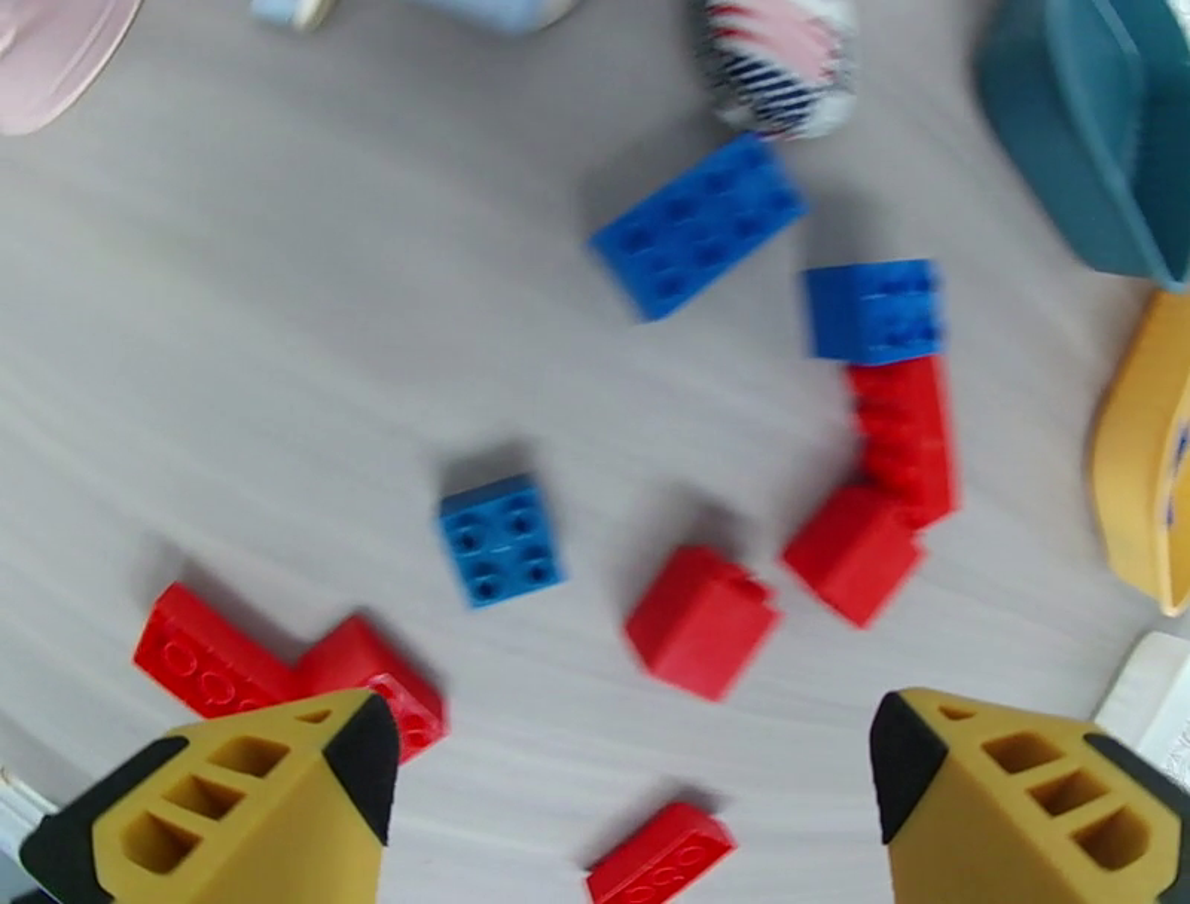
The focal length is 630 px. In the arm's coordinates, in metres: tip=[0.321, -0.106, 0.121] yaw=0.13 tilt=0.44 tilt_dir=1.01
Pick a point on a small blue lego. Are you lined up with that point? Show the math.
Small blue lego: pixel (873, 312)
Going straight down, the gripper lands at: (523, 565)
Error right in the image ≈ 0.105 m
Error up in the image ≈ 0.075 m
Image right, in the arm's axes = (cos(yaw), sin(yaw)) = (cos(0.13), sin(0.13)) = (0.992, 0.130)
Image up, in the arm's axes = (-sin(yaw), cos(yaw)) = (-0.130, 0.992)
Move = error right × image right + error up × image up = 0.105 × (0.992, 0.130) + 0.075 × (-0.130, 0.992) = (0.094, 0.088) m
New position = tip + move = (0.321, -0.106) + (0.094, 0.088) = (0.415, -0.018) m
Distance to move = √(0.094² + 0.088²) = 0.129 m
Lined up (within 0.02 m)? 0.129 ≥ 0.02, so no
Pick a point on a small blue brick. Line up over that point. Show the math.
Small blue brick: pixel (692, 231)
Going straight down, the gripper lands at: (523, 565)
Error right in the image ≈ 0.050 m
Error up in the image ≈ 0.097 m
Image right, in the arm's axes = (cos(yaw), sin(yaw)) = (cos(0.13), sin(0.13)) = (0.992, 0.130)
Image up, in the arm's axes = (-sin(yaw), cos(yaw)) = (-0.130, 0.992)
Move = error right × image right + error up × image up = 0.050 × (0.992, 0.130) + 0.097 × (-0.130, 0.992) = (0.037, 0.103) m
New position = tip + move = (0.321, -0.106) + (0.037, 0.103) = (0.358, -0.003) m
Distance to move = √(0.037² + 0.103²) = 0.109 m
Already lined up (within 0.02 m)? 0.109 ≥ 0.02, so no
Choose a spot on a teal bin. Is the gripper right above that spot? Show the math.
Teal bin: pixel (1064, 130)
Going straight down, the gripper lands at: (523, 565)
Error right in the image ≈ 0.196 m
Error up in the image ≈ 0.159 m
Image right, in the arm's axes = (cos(yaw), sin(yaw)) = (cos(0.13), sin(0.13)) = (0.992, 0.130)
Image up, in the arm's axes = (-sin(yaw), cos(yaw)) = (-0.130, 0.992)
Move = error right × image right + error up × image up = 0.196 × (0.992, 0.130) + 0.159 × (-0.130, 0.992) = (0.174, 0.183) m
New position = tip + move = (0.321, -0.106) + (0.174, 0.183) = (0.495, 0.077) m
Distance to move = √(0.174² + 0.183²) = 0.253 m
Lined up (within 0.02 m)? 0.253 ≥ 0.02, so no
